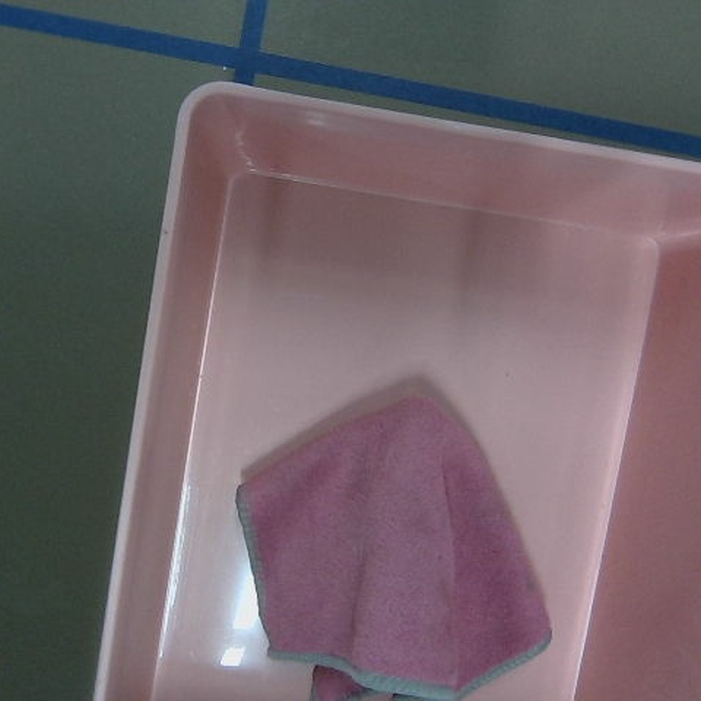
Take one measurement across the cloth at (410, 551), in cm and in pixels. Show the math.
Real size ≈ 13.6 cm
Edge pixels: (262, 619), (506, 507)
Size in the image = √((506 - 262)² + (619 - 507)²) = 268 px
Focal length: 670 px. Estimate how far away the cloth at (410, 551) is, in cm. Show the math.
Depth = focal length · real size / size in the image = 670 · 13.6 / 268 = 34.0 cm
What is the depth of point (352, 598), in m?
0.33
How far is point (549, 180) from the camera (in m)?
0.28
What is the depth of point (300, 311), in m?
0.34
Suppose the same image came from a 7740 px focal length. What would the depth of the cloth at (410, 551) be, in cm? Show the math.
Depth = focal length · real size / size in the image = 7740 · 13.6 / 268 = 392.8 cm
